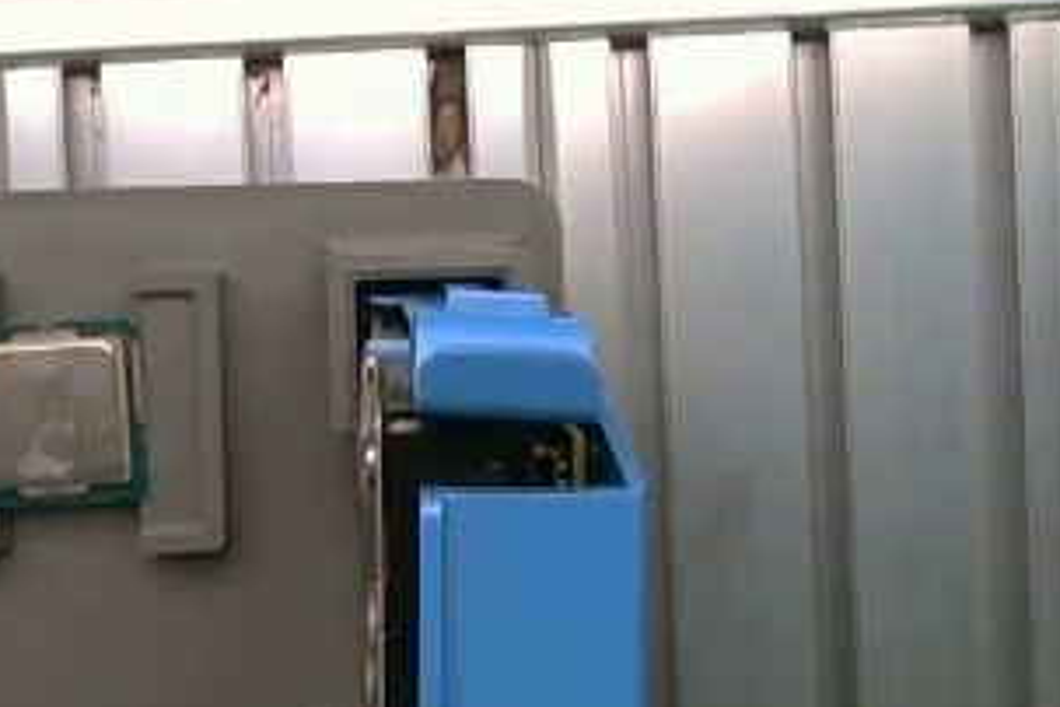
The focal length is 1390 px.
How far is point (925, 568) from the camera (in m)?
0.306
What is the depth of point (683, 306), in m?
0.304
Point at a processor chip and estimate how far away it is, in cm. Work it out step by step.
Location: (54, 435)
Opposite edges: (48, 327), (59, 501)
Apparent size = sqrt((59 - 48)^2 + (501 - 327)^2) = 174 px
Physical size: about 3.6 cm
Distance = focal length * physical size / apparent size = 1390 * 3.6 / 174 = 28.8 cm
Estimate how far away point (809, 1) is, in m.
0.304
